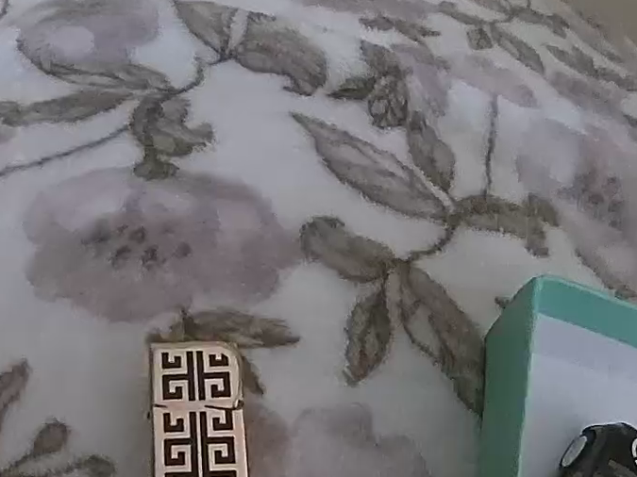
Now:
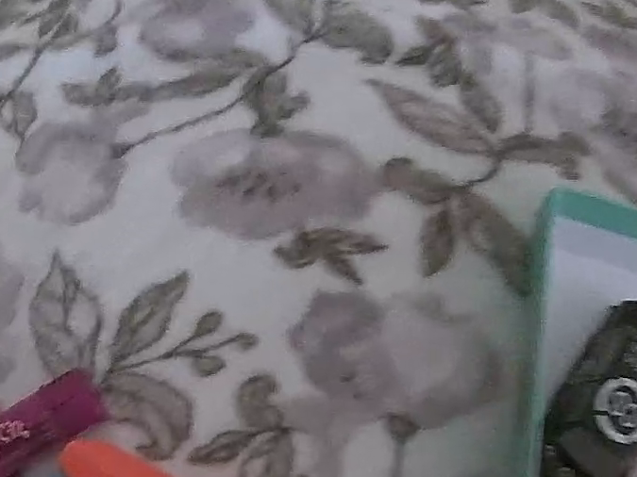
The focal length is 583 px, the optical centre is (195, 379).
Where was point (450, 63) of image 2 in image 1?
[396, 100]
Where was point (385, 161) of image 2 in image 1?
[305, 221]
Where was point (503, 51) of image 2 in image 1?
[462, 90]
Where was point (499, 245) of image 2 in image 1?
[447, 342]
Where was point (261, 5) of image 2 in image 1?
[170, 14]
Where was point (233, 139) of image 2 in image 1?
[109, 180]
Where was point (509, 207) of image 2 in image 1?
[462, 291]
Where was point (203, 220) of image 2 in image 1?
[57, 289]
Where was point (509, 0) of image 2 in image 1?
[466, 34]
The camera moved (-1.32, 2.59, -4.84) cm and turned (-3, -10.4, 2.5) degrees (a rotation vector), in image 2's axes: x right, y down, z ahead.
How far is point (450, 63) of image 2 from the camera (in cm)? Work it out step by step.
In image 1: (396, 100)
Lens distortion: too large to triangulate
Depth ≈ 20.9 cm
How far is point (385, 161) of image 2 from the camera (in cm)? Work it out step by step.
In image 1: (305, 221)
Lens distortion: too large to triangulate
Depth ≈ 19.9 cm
